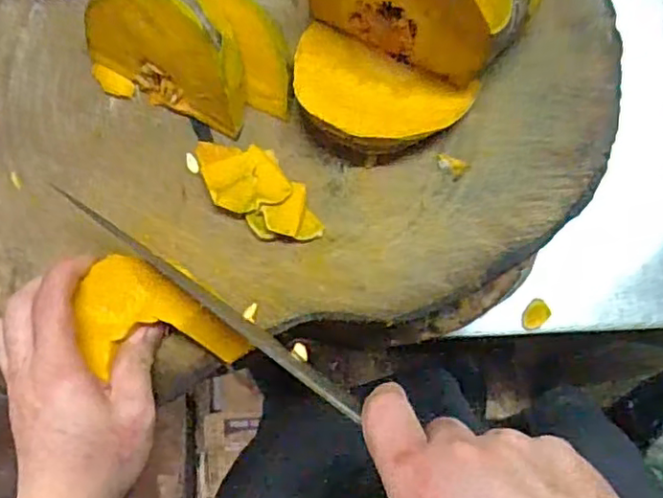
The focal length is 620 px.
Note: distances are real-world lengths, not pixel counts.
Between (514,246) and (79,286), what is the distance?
9.91 inches

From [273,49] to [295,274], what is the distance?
5.31 inches

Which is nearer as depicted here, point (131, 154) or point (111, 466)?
point (111, 466)

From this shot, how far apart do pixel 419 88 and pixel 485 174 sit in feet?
0.21

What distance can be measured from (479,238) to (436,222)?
27 mm

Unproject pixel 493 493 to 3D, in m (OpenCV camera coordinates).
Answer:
(0.063, 0.095, 0.242)

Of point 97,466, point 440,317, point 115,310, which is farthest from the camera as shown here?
point 440,317

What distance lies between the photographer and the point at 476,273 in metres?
0.37

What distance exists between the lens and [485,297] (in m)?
0.48

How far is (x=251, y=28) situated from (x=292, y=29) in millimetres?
36

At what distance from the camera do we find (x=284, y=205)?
1.222 feet

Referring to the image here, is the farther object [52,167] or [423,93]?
[52,167]

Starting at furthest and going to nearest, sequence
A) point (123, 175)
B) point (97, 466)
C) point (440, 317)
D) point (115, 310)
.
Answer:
1. point (440, 317)
2. point (123, 175)
3. point (115, 310)
4. point (97, 466)

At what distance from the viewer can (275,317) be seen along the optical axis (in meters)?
0.38

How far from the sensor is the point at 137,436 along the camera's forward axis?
34.1cm

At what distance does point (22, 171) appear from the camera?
0.41 metres

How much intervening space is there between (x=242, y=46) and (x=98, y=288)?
0.541 ft

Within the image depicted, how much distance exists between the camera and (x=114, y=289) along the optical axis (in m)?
0.36

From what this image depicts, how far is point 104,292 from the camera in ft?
1.17

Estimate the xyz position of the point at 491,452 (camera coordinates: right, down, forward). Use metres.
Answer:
(0.065, 0.083, 0.255)

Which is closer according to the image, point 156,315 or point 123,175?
point 156,315

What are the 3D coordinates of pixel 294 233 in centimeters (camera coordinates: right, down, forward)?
(-2.2, -0.9, 37.3)

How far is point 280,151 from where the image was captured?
389 mm
